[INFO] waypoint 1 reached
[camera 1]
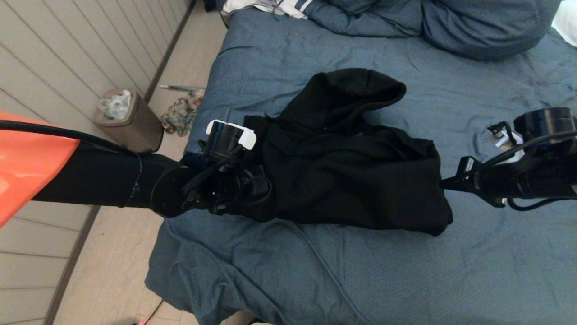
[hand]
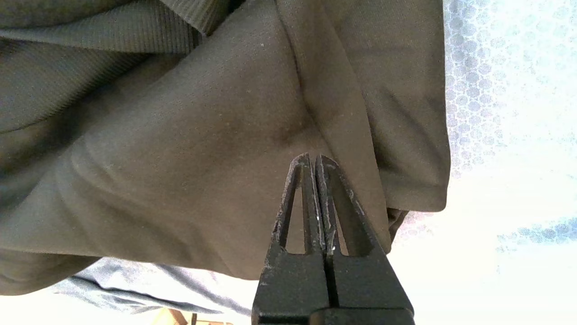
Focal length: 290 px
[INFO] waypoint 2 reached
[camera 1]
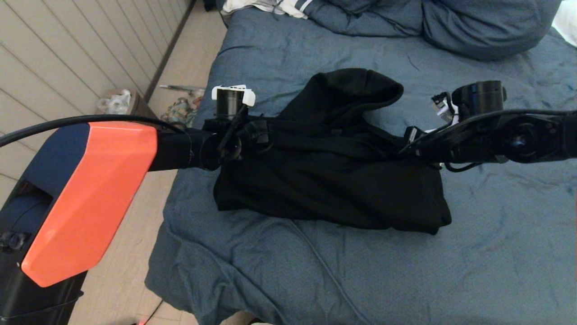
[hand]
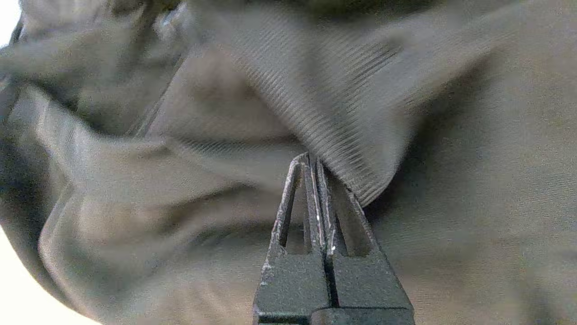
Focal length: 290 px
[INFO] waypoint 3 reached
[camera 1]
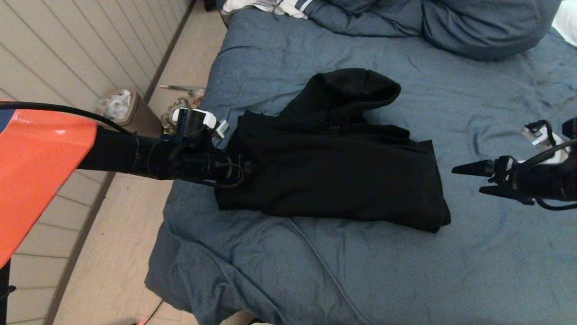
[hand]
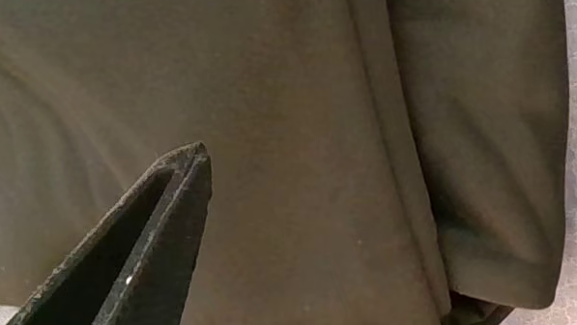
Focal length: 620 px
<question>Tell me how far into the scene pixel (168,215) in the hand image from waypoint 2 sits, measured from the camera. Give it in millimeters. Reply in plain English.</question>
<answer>Its depth is about 163 millimeters.</answer>
